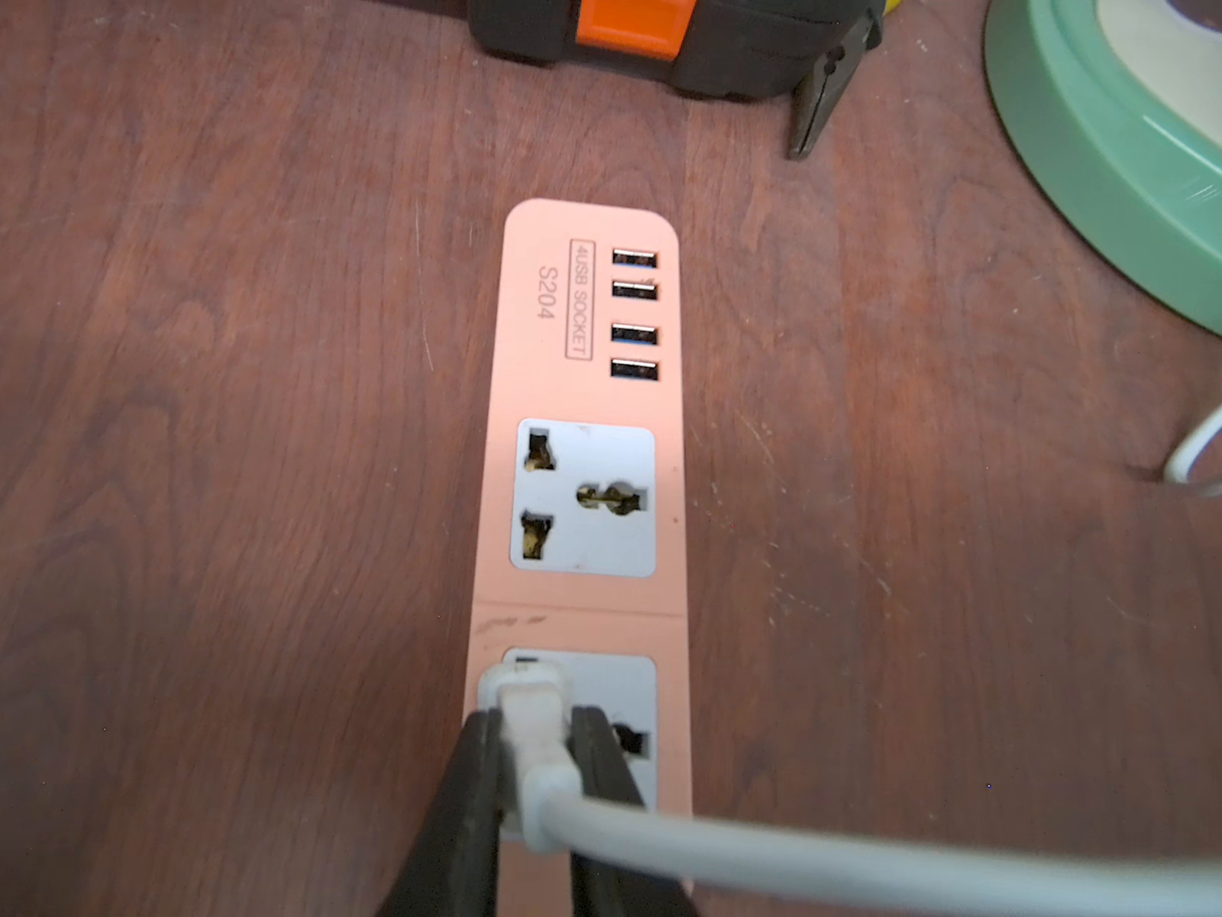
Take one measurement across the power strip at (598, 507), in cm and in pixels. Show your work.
Real span ≈ 6.1 cm
Edges: (480, 510), (684, 505)
Span in pixels = √((684 − 480)² + (510 − 505)²) = 204 px
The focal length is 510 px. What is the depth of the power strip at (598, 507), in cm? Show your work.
Distance = focal length × real span / span in pixels = 510 × 6.1 / 204 = 15.2 cm
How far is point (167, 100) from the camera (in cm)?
19.0
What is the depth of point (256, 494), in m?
0.152
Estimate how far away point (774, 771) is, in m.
0.141
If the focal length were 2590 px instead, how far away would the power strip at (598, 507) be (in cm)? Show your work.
Distance = focal length × real span / span in pixels = 2590 × 6.1 / 204 = 77.4 cm
